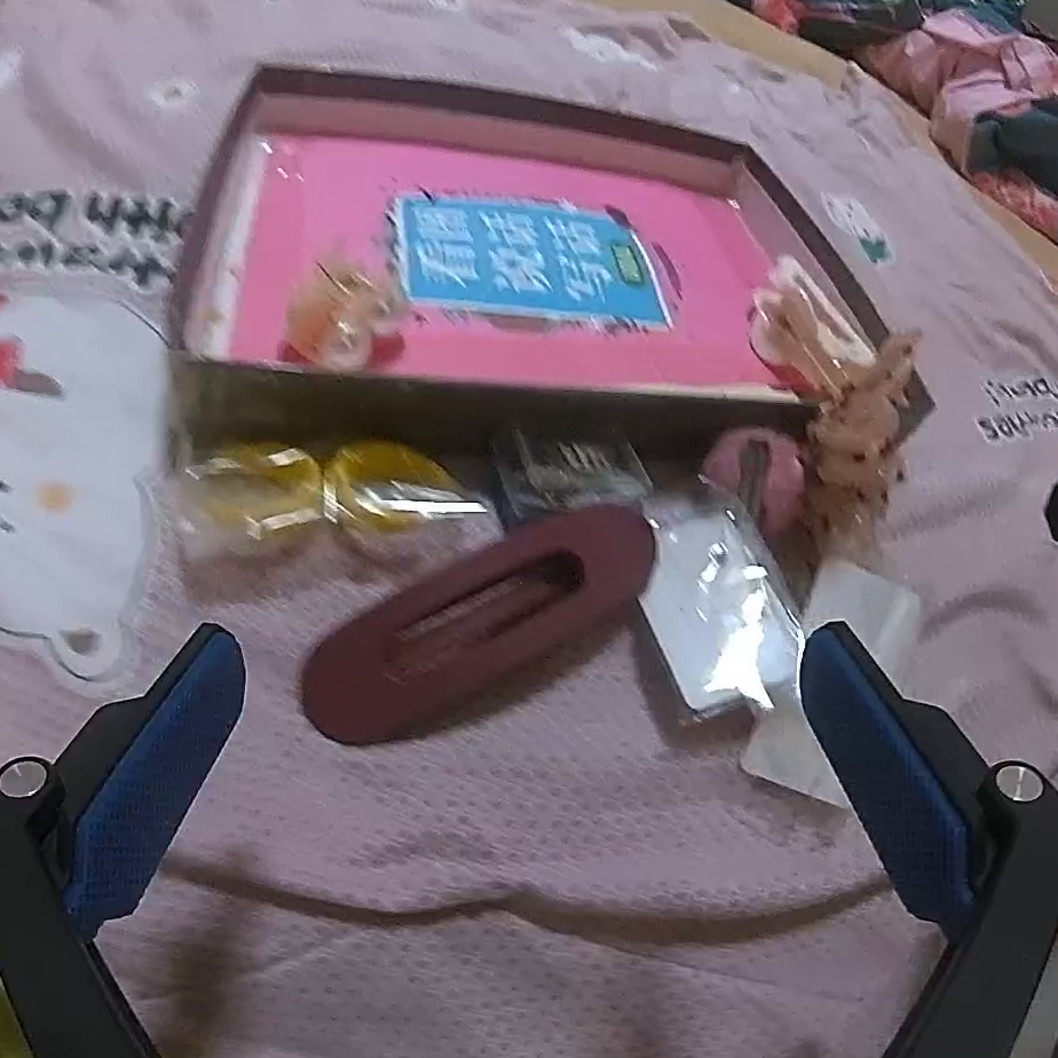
### For the dotted peach bow to have a smaller x coordinate than the maroon oval clip, which way must the x-axis increase across the image: right or left?
left

### In image coordinates where x increases rightward, what sign, positive or negative, does the horizontal displacement from the dotted peach bow to the maroon oval clip have?
negative

